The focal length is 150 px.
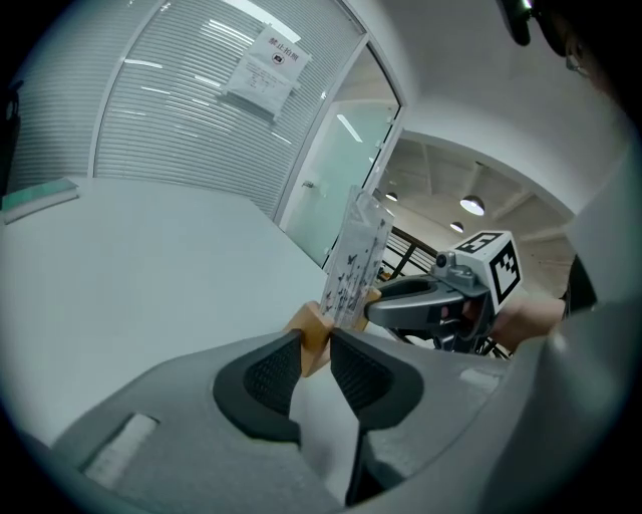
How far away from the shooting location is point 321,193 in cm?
201.2

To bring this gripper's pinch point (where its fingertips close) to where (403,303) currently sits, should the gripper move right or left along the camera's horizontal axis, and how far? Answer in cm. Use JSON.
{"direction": "right", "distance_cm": 7.4}

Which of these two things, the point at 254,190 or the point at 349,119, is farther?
the point at 349,119

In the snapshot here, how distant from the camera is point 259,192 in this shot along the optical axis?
2.869 feet

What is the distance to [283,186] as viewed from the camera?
0.959 metres

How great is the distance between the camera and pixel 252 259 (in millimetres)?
322

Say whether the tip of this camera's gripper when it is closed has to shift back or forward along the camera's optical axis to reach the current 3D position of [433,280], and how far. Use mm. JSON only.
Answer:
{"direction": "forward", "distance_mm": 60}

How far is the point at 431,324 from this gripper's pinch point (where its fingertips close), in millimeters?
105

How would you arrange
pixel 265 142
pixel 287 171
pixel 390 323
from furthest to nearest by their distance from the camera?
pixel 287 171 > pixel 265 142 > pixel 390 323

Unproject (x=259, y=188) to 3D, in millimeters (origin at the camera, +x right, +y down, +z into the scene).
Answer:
(-374, -420, 862)

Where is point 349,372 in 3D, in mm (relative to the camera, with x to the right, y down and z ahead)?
(19, 76, 83)

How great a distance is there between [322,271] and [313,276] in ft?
0.150

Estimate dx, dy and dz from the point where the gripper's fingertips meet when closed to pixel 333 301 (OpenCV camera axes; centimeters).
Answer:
(0.3, -1.8, 0.3)

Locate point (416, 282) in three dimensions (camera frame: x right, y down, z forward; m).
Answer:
(0.133, 0.037, 0.185)

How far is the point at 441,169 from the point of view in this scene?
130.47 inches

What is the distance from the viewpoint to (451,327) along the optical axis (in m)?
0.128

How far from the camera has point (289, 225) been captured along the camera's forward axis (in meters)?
2.442

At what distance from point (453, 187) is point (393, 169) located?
2.089 m

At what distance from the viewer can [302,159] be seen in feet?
3.009

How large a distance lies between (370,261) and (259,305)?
189 millimetres

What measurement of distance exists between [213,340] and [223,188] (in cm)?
84.6

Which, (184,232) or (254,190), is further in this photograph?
(254,190)

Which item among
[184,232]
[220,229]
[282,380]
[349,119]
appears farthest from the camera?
[349,119]

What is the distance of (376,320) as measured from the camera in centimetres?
14.1

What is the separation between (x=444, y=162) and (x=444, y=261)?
498.3 cm

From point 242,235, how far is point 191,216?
0.175 meters

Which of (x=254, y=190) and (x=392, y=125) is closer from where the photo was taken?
(x=254, y=190)
